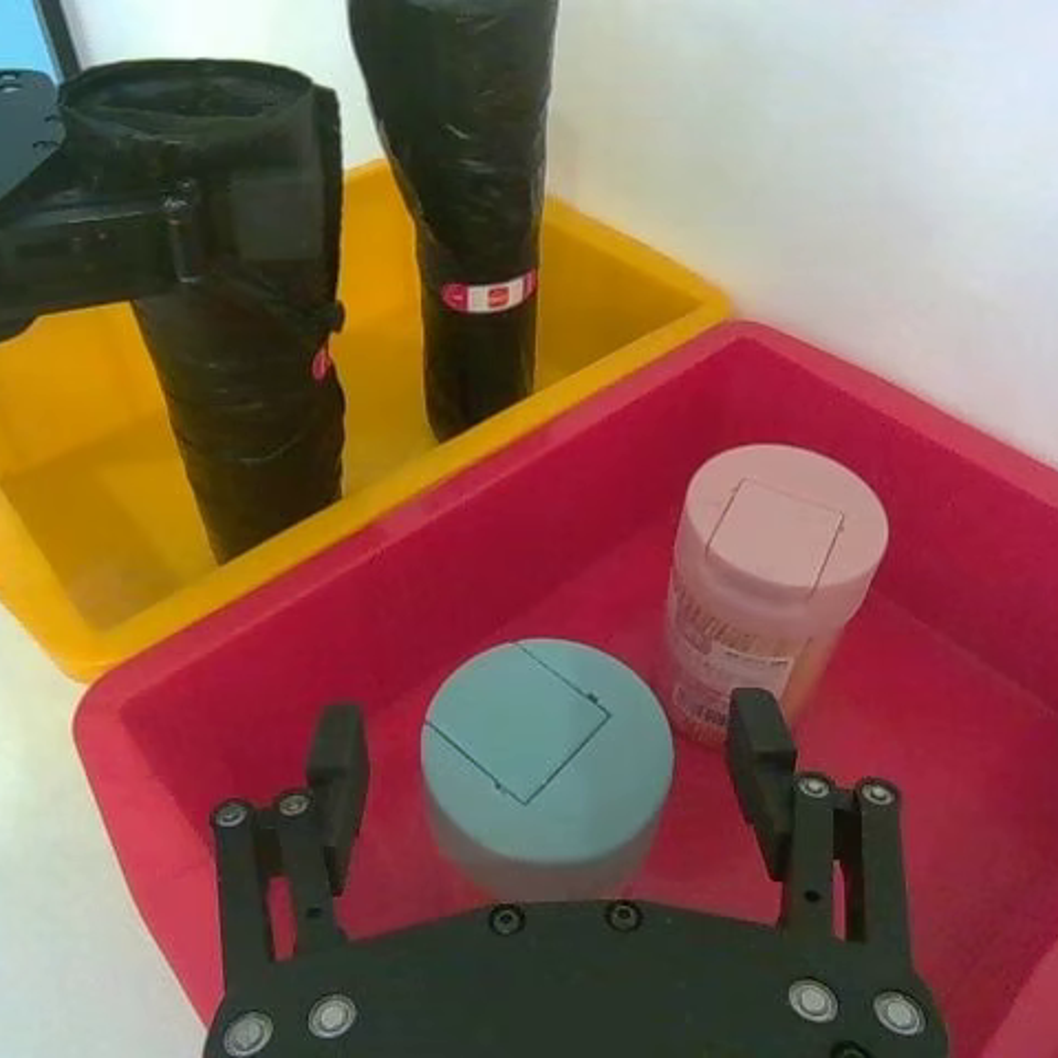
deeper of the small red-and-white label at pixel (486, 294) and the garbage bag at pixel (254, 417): the small red-and-white label
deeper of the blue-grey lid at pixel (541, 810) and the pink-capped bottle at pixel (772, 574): the pink-capped bottle
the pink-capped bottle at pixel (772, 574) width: 44 mm
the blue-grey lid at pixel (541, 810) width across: 47 mm
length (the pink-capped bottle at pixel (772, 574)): 87 mm
